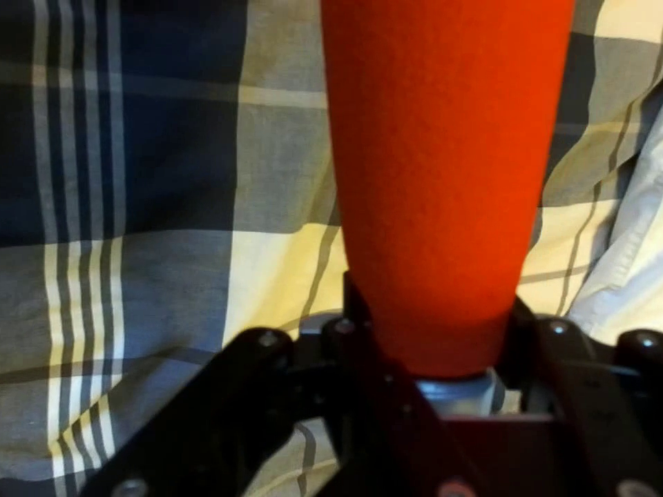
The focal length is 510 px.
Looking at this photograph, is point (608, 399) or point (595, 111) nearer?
point (608, 399)

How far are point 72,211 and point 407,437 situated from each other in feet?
0.729

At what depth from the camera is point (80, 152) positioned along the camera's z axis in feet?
0.782

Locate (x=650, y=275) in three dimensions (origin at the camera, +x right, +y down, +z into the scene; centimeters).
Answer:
(32.3, 2.8, 51.9)

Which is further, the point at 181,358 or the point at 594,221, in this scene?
the point at 594,221

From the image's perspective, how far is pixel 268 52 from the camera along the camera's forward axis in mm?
266

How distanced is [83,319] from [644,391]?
25.5 centimetres

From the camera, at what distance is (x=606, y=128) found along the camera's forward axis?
1.534ft

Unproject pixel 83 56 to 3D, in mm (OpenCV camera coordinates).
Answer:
(-111, -86, 225)

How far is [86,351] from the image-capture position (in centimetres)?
27.7

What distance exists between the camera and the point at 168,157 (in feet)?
0.858

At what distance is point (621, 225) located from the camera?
1.670 ft

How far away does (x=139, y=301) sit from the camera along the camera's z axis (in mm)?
283

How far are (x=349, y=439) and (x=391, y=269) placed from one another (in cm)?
4.3

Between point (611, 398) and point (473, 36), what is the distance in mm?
72

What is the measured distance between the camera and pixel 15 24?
208 millimetres

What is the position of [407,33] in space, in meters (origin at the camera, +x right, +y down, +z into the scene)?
(0.015, -0.042, 0.099)

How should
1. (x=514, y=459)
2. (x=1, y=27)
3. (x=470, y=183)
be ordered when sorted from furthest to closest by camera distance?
1. (x=1, y=27)
2. (x=470, y=183)
3. (x=514, y=459)

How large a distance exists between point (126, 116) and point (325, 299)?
0.611 feet

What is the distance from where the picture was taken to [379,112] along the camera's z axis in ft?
0.358

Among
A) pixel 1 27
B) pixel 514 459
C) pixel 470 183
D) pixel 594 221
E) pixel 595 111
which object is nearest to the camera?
pixel 514 459

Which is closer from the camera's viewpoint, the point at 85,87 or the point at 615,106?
the point at 85,87

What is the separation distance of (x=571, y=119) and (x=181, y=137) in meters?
0.342
